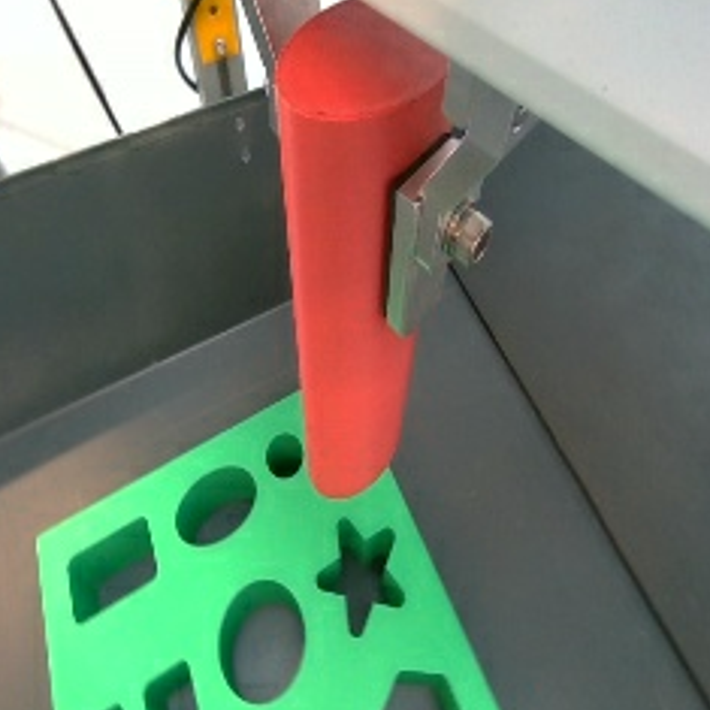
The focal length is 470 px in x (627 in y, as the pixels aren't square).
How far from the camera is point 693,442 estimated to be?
33.6 cm

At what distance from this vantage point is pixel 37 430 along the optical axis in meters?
0.386

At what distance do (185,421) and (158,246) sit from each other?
112mm

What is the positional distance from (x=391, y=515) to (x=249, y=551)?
96 mm

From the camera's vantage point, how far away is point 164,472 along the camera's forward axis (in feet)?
1.067

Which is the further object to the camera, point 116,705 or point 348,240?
point 116,705

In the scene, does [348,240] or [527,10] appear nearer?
[527,10]

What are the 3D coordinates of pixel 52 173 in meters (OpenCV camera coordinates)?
(-0.211, -0.095, 0.318)

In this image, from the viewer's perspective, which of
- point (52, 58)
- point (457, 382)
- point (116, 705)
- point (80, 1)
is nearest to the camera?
point (116, 705)

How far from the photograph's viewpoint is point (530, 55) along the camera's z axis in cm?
7.3

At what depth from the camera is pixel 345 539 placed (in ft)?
1.105

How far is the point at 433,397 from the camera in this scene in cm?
41.8

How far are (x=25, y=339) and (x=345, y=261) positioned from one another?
340mm

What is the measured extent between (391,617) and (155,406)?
0.239 m

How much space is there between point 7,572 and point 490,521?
0.366 metres

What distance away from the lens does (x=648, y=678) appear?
33.3 cm

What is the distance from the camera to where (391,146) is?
11.3 cm

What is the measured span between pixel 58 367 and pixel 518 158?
42.2cm

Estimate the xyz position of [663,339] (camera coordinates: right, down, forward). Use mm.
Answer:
(227, -8, 352)

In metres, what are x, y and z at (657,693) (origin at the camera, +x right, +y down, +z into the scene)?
(0.206, 0.173, 0.329)

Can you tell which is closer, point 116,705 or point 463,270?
point 116,705

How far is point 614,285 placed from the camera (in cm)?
37.6

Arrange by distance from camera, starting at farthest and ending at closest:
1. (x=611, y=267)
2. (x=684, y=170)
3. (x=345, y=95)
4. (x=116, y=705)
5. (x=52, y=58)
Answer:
(x=52, y=58) → (x=611, y=267) → (x=116, y=705) → (x=345, y=95) → (x=684, y=170)
